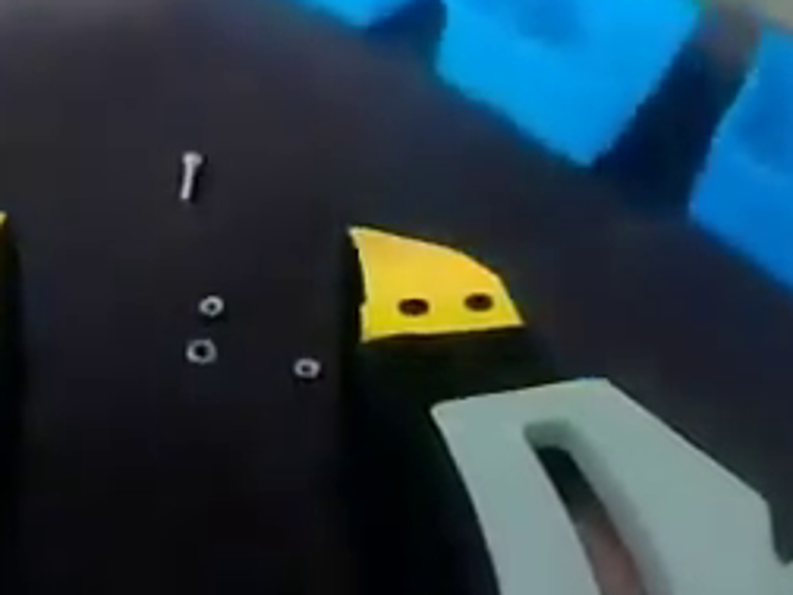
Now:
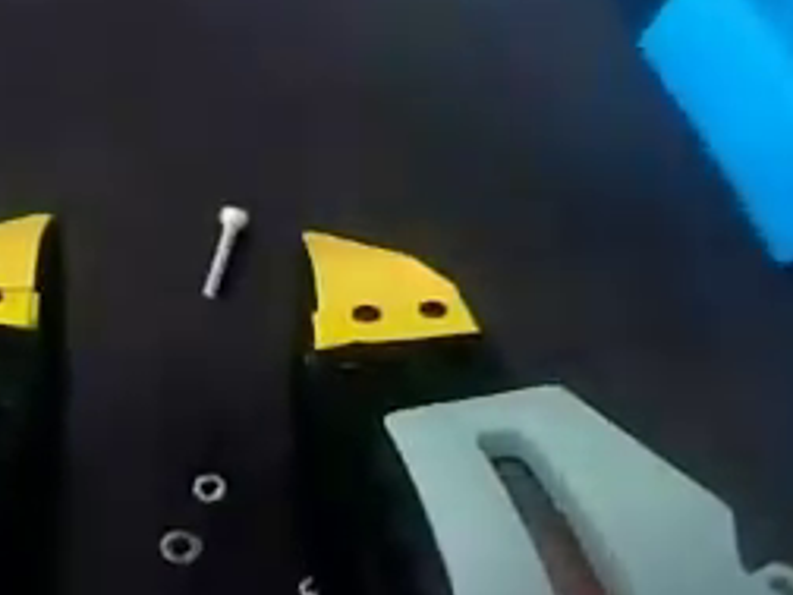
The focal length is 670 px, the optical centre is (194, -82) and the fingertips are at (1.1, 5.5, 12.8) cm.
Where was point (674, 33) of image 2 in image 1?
[453, 50]
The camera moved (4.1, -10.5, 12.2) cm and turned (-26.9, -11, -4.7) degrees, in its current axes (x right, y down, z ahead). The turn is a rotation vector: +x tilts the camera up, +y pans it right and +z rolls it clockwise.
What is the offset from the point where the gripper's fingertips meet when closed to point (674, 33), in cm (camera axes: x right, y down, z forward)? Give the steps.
Match in image 1: (453, 50)
Lens distortion: noticeable, but triangulation still works here
Without the rotation = (453, 50) rotated by (26.9, 11, 4.7) degrees = (621, -245)
Parallax in y = -245 − 33 = -278 px
Pixels from centre = -245 − (-82) = -163 px
Depth = (focal length × move down − pixels from centre × move ahead) / parallax = (670 × (-10.5) − (-163) × 12.2) / (-278) = (-7035 − (-1988.6)) / (-278) = -5046.4 / (-278) = 18.2 cm
Right of the camera ≈ 16.3 cm
Down from the camera ≈ 3.9 cm
From the fingertips = (right, down, depth) − fingertips = (16.3, 3.9, 18.2) − (1.1, 5.5, 12.8) = (15.2, -1.6, 5.4) cm
Between the fingers? no
